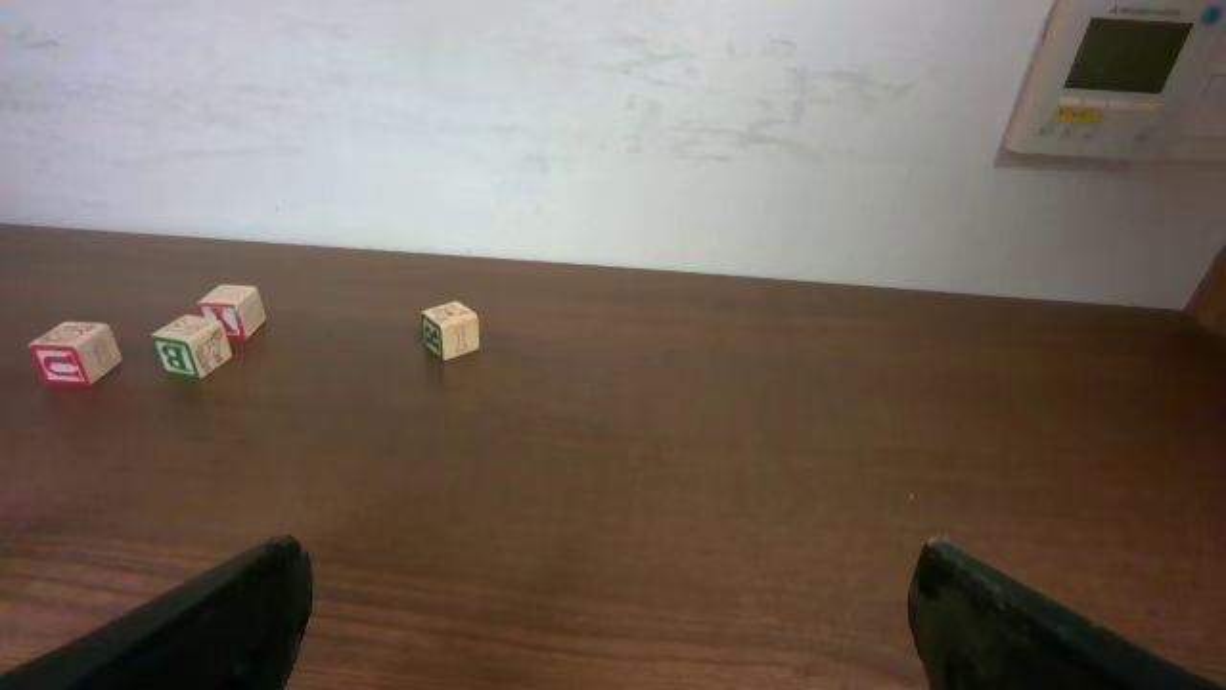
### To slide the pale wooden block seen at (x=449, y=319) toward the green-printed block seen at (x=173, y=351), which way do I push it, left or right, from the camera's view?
left

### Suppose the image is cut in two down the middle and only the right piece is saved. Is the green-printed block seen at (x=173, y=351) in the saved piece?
no

